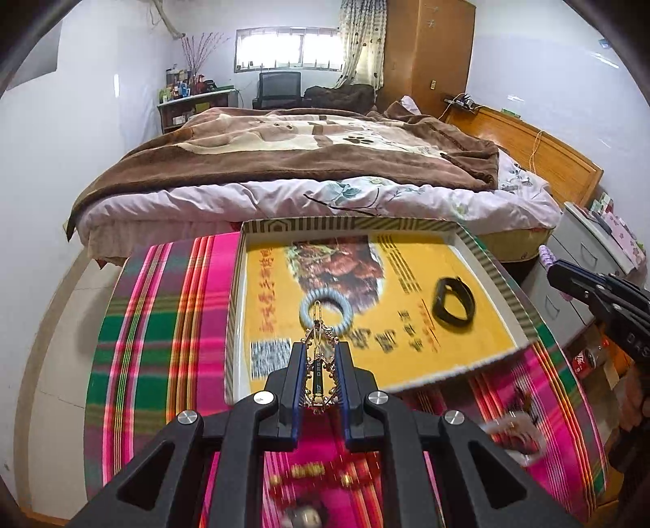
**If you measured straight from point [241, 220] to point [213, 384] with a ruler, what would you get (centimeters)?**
45.4 centimetres

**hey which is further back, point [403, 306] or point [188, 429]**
point [403, 306]

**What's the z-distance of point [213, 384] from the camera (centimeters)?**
19.2 centimetres

